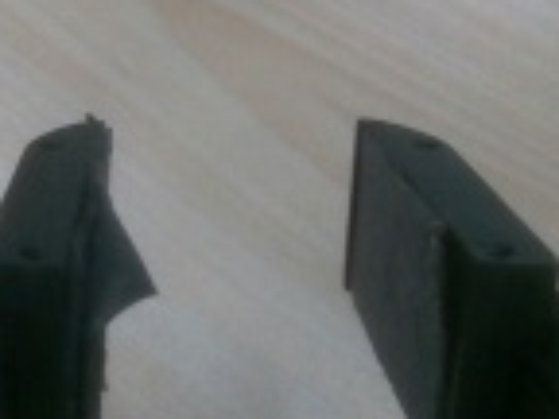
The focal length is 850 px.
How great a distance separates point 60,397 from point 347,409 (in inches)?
3.09

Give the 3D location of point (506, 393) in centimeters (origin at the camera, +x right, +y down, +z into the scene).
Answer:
(2.0, 1.6, 8.1)

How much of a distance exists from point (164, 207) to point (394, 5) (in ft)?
0.227

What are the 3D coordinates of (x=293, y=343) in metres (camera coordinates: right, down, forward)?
(0.002, 0.022, 0.147)

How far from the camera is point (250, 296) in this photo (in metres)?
0.149

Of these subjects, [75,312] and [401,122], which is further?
[401,122]

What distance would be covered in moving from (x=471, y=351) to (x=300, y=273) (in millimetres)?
74

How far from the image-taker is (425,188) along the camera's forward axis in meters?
0.089

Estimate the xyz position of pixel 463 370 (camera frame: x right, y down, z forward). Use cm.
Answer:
(1.6, 1.4, 8.1)

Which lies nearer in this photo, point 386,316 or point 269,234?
point 386,316

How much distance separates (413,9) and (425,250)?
0.109 m

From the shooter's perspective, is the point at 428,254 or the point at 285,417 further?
the point at 285,417

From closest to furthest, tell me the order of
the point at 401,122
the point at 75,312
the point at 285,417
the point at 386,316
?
1. the point at 75,312
2. the point at 386,316
3. the point at 285,417
4. the point at 401,122

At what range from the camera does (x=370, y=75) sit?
0.570 ft

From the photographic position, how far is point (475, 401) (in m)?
0.082

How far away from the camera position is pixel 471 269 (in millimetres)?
78

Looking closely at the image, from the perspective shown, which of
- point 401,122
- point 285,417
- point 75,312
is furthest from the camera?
point 401,122

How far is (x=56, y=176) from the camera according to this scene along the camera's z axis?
3.35 inches

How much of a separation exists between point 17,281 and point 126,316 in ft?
0.246

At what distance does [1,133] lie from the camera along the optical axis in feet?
0.507

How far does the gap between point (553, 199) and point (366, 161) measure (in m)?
0.076

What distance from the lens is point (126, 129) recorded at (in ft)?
0.523

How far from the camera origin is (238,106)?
0.166 metres
